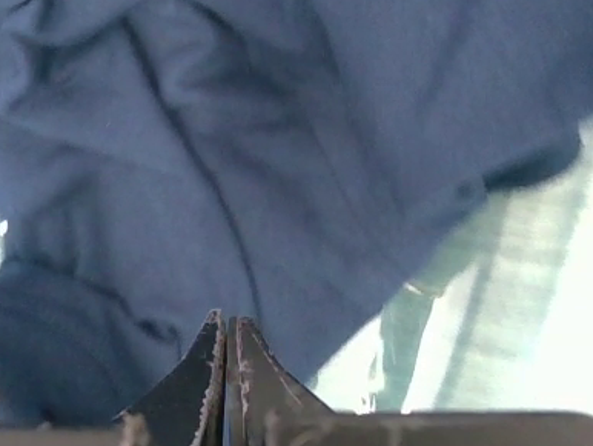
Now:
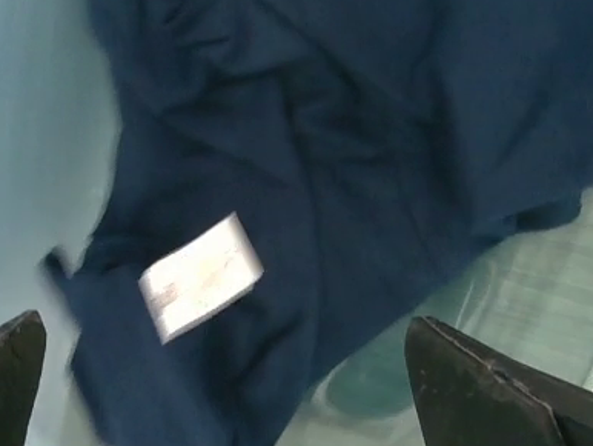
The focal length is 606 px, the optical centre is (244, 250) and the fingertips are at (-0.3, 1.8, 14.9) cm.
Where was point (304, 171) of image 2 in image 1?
[193, 155]
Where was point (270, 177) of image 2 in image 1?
[153, 170]
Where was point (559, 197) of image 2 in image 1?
[535, 144]
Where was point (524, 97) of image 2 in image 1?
[443, 1]
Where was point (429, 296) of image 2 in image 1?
[394, 295]
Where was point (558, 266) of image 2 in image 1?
[566, 229]
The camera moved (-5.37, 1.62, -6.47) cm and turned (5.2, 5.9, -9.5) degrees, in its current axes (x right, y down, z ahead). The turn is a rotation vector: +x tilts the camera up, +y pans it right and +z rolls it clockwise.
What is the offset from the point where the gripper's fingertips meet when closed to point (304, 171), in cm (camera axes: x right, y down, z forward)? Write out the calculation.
Same point in image 1: (193, 155)
Lens distortion: small
Without the rotation = (193, 155) rotated by (-5.2, -5.9, 9.5) degrees = (142, 197)
Parallax in x = 142 − 304 = -162 px
Pixels from centre = 142 − 244 = -102 px
Depth = (focal length × move right − pixels from centre × move ahead) / parallax = (606 × (-5.37) − (-102) × (-6.47)) / (-162) = (-3254.22 − 659.94) / (-162) = -3914.16 / (-162) = 24.2 cm
Right of the camera = (x − centre x) × depth / focal length = (304 − 244) × 24.2 / 606 = 2.4 cm
Down from the camera = (y − centre y) × depth / focal length = (171 − 250) × 24.2 / 606 = -3.2 cm
From the fingertips = (right, down, depth) − fingertips = (2.4, -3.2, 24.2) − (-0.3, 1.8, 14.9) = (2.7, -5.0, 9.3) cm
Between the fingers? no
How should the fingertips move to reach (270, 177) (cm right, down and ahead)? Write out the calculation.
Same point in image 1: (153, 170)
Lens distortion: small
Without the rotation = (153, 170) rotated by (-5.2, -5.9, 9.5) degrees = (100, 205)
Parallax in x = 100 − 270 = -170 px
Pixels from centre = 100 − 244 = -144 px
Depth = (focal length × move right − pixels from centre × move ahead) / parallax = (606 × (-5.37) − (-144) × (-6.47)) / (-170) = (-3254.22 − 931.68) / (-170) = -4185.9 / (-170) = 24.6 cm
Right of the camera = (x − centre x) × depth / focal length = (270 − 244) × 24.6 / 606 = 1.1 cm
Down from the camera = (y − centre y) × depth / focal length = (177 − 250) × 24.6 / 606 = -3.0 cm
From the fingertips = (right, down, depth) − fingertips = (1.1, -3.0, 24.6) − (-0.3, 1.8, 14.9) = (1.4, -4.8, 9.7) cm
Between the fingers? no
